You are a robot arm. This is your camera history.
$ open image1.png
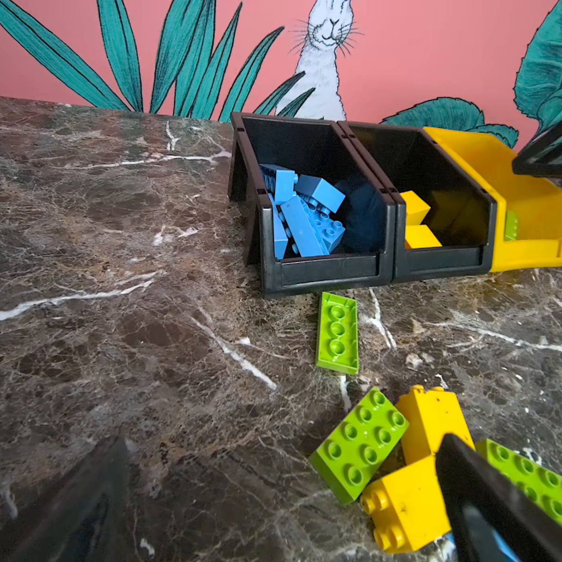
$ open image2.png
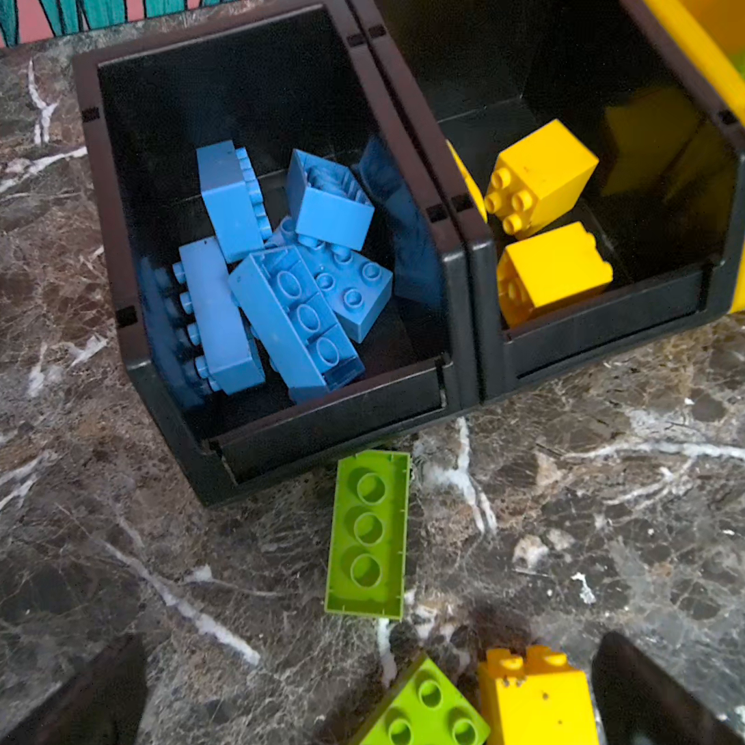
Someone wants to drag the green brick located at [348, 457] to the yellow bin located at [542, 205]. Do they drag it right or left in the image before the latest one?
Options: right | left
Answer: right
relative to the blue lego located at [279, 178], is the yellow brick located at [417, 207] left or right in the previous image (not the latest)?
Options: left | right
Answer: right
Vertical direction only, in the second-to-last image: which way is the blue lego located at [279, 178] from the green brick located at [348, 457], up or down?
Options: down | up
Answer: up
